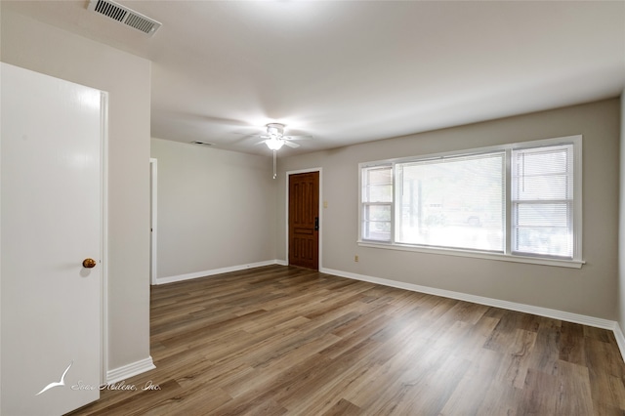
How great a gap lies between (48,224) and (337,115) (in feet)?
9.87

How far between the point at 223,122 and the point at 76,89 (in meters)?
2.15

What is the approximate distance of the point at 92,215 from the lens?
6.06 feet

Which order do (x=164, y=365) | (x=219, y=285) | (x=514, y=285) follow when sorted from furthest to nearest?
(x=219, y=285)
(x=514, y=285)
(x=164, y=365)

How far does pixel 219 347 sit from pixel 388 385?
1576 millimetres

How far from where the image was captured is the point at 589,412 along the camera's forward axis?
1807mm

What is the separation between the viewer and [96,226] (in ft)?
6.13

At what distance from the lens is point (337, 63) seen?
7.48 ft

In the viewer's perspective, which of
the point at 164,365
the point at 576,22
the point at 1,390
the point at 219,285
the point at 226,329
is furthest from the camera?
the point at 219,285

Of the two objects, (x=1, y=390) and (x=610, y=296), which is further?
(x=610, y=296)

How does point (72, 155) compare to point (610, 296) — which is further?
point (610, 296)

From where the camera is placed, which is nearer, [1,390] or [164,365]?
[1,390]

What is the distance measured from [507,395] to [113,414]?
8.79ft

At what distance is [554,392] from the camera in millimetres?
2012

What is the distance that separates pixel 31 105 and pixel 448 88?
3.27 m

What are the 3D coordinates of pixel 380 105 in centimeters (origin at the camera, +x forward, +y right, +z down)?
(323, 80, -120)

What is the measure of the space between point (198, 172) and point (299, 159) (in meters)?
2.16

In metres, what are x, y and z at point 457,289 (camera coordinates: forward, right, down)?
(4.06, 2.15, 1.21)

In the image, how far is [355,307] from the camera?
12.3ft

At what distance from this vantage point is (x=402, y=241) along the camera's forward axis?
476 cm

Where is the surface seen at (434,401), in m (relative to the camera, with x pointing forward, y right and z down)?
(1.90, 0.84, 1.34)

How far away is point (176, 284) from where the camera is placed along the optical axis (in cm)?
484

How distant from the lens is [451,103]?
3131 mm
